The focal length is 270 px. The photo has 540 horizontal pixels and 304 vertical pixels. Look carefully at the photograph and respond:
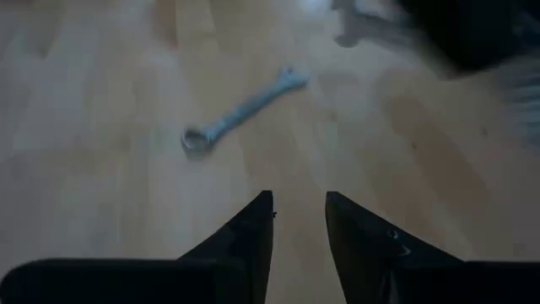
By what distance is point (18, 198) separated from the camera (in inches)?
7.09

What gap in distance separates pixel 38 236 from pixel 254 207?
6.27 inches

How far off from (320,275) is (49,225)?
168 mm

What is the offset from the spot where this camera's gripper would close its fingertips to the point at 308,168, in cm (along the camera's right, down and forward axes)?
(1.6, -0.7, 9.5)

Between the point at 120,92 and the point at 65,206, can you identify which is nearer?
the point at 65,206

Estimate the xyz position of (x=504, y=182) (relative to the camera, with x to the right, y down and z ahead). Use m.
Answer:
(0.174, 0.022, 0.204)

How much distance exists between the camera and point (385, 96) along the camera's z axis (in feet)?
0.84

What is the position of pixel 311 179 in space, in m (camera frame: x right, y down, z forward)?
(0.028, 0.019, 0.198)

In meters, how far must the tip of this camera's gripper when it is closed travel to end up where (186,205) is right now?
0.10

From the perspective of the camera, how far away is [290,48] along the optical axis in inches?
11.66

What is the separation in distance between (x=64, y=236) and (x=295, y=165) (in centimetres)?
15.4

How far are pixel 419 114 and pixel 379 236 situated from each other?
21.1 cm

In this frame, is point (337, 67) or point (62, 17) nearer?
point (337, 67)

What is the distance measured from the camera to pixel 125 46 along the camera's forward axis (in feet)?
0.94

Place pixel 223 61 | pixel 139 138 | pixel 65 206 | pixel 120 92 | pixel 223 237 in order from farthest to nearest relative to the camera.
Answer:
pixel 223 61
pixel 120 92
pixel 139 138
pixel 65 206
pixel 223 237

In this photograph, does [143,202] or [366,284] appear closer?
[366,284]

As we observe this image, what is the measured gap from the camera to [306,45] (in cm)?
30.2

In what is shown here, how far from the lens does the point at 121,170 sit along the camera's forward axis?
196 mm

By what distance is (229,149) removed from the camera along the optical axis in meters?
0.21

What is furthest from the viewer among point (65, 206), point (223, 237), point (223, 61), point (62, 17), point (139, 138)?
point (62, 17)

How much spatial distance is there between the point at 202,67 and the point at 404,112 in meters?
0.19

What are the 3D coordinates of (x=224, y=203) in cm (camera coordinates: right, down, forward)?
(-3.2, 3.3, 18.4)

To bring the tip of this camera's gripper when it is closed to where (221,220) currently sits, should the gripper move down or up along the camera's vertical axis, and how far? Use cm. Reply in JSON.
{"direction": "down", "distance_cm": 2.5}

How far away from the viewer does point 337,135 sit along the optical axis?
0.23 m

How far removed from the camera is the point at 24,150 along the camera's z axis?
20.3 cm

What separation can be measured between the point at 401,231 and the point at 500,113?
10.13 inches

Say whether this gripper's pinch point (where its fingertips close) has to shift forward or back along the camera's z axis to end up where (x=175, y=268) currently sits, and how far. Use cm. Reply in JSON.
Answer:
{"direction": "back", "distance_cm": 7.4}
